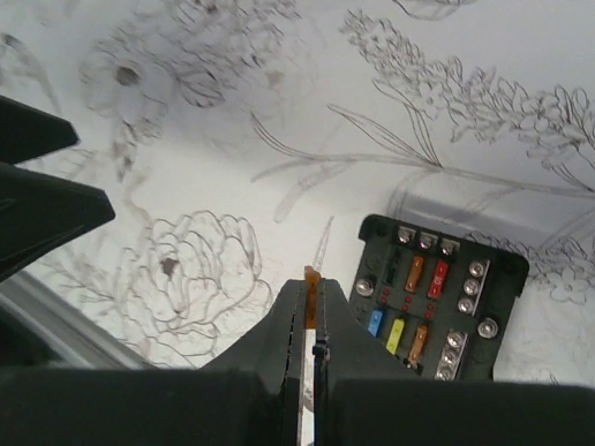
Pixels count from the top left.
Find the distance between the spot at pixel (16, 32) and the spot at pixel (334, 19).
A: 0.300 meters B: 0.158 meters C: 0.084 meters
A
Find the distance between the spot at pixel (78, 75) and the spot at pixel (106, 57).
A: 0.031 meters B: 0.015 meters
A
Find the distance between the spot at pixel (203, 330) and the spot at pixel (103, 29).
A: 0.256 meters B: 0.477 meters
A
